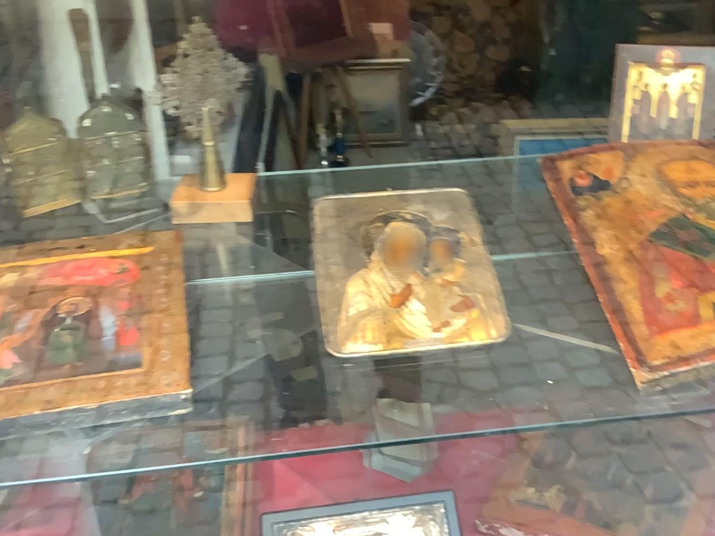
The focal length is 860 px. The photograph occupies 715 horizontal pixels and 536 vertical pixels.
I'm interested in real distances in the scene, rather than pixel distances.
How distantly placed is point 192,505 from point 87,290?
11.1 inches

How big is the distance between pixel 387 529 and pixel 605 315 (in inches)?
19.0

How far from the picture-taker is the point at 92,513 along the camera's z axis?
107 centimetres

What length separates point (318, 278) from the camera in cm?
79

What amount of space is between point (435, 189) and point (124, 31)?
279 millimetres

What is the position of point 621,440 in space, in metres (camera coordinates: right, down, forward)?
(0.29, 0.19, 0.93)

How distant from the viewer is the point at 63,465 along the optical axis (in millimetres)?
873

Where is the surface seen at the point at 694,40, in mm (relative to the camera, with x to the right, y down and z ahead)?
(277, -187, 693)

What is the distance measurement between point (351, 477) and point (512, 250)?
0.29m

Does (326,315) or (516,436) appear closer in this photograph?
(326,315)

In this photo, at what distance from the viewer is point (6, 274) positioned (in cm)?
105

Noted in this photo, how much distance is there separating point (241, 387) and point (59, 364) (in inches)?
8.1

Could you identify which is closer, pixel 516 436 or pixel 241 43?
pixel 241 43

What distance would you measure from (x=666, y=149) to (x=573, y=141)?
8 cm

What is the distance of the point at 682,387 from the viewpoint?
3.04 ft

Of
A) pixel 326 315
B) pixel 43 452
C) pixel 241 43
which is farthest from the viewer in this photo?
pixel 43 452

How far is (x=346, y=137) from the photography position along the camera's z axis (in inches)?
27.8

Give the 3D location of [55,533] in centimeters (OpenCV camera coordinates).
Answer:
(-45, 39, 132)

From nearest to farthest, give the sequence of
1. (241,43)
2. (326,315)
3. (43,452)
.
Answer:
(241,43)
(326,315)
(43,452)

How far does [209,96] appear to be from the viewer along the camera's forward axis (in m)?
0.68

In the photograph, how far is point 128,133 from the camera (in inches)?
26.9

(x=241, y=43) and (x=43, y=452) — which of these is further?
(x=43, y=452)

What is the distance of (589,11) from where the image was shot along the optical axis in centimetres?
67
